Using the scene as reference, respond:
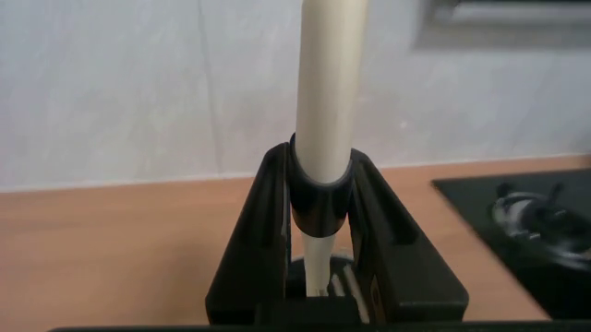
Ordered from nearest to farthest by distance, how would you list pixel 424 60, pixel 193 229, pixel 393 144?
pixel 193 229
pixel 424 60
pixel 393 144

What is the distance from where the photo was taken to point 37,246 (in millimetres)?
497

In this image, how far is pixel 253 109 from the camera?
0.666 meters

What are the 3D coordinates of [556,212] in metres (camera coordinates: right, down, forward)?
(0.581, 0.095, 0.652)

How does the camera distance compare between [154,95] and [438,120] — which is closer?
[154,95]

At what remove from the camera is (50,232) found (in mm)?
524

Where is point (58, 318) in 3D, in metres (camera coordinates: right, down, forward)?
(-0.323, 0.204, 0.404)

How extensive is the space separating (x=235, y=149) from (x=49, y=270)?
0.413 meters

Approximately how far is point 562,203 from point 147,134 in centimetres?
98.5

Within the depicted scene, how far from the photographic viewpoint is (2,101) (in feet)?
1.897

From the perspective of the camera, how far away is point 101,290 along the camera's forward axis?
17.42 inches

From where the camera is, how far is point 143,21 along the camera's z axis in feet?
1.752

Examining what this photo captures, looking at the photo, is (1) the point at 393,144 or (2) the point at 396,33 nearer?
(2) the point at 396,33

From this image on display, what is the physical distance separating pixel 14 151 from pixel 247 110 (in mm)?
513

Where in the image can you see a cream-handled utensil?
(329, 75)

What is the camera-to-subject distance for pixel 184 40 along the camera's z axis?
562 mm

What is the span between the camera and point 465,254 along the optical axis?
0.556 meters

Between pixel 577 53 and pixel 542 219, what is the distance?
0.421 m
